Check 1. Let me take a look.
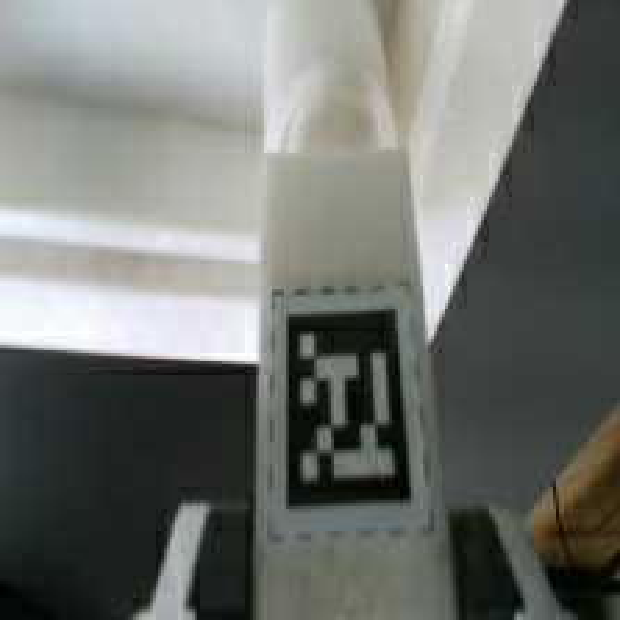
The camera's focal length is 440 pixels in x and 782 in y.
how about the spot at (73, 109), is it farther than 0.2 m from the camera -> Nope.
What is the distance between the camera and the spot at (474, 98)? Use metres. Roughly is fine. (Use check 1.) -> 0.11 m.
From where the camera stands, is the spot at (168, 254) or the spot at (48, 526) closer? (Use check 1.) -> The spot at (168, 254).
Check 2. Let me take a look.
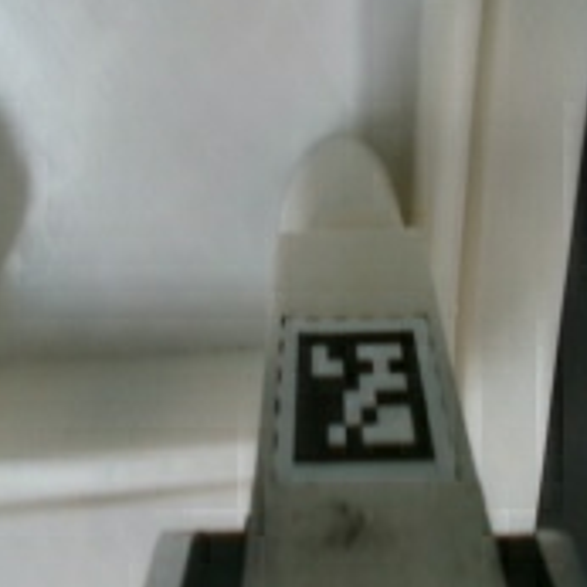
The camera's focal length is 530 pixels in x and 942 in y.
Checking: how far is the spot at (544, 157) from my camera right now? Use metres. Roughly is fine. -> 0.11 m.
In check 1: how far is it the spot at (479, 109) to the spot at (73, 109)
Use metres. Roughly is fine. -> 0.12 m.
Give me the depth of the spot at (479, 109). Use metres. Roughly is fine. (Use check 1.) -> 0.11 m.
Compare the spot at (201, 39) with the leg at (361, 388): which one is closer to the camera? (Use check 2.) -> The leg at (361, 388).
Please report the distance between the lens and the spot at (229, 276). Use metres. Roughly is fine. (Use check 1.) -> 0.14 m.
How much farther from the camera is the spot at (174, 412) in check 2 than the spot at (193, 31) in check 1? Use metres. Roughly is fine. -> 0.02 m.
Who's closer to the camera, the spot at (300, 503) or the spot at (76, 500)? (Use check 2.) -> The spot at (300, 503).
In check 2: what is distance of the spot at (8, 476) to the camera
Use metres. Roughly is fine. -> 0.14 m.
